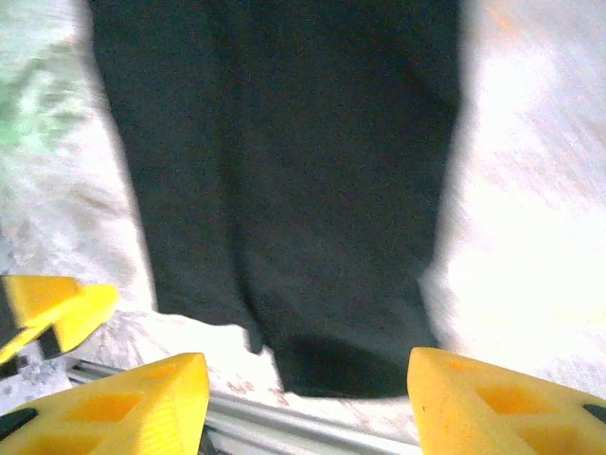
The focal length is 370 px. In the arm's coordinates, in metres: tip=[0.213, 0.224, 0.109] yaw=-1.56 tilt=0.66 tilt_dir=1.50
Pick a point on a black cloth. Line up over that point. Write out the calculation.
Black cloth: pixel (285, 127)
Going straight down, the gripper lands at: (436, 241)
Error right in the image ≈ -0.074 m
Error up in the image ≈ 0.046 m
Image right, in the arm's axes = (cos(yaw), sin(yaw)) = (cos(-1.56), sin(-1.56)) = (0.011, -1.000)
Image up, in the arm's axes = (-sin(yaw), cos(yaw)) = (1.000, 0.011)
Move = error right × image right + error up × image up = -0.074 × (0.011, -1.000) + 0.046 × (1.000, 0.011) = (0.045, 0.075) m
Goal = tip + move = (0.213, 0.224) + (0.045, 0.075) = (0.258, 0.299) m
Length of the move = √(0.045² + 0.075²) = 0.087 m
Already lined up (within 0.02 m)? 0.087 ≥ 0.02, so no
